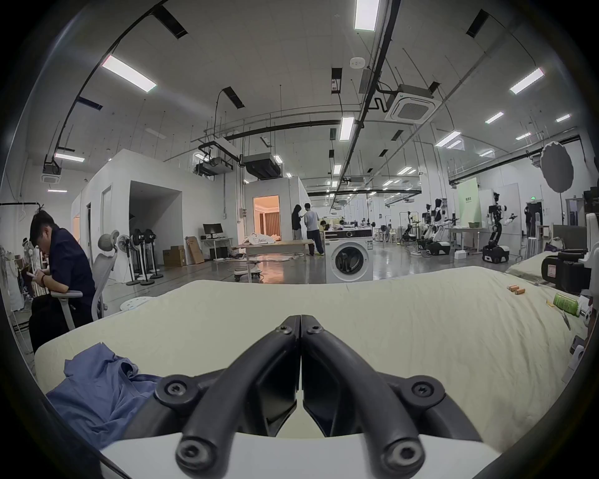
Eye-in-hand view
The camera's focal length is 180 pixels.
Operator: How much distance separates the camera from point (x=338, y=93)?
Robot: Around 4.37 metres.
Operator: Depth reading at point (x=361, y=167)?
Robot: Around 8.33 metres.
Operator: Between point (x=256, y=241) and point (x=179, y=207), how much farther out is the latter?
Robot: Around 2.48 metres.
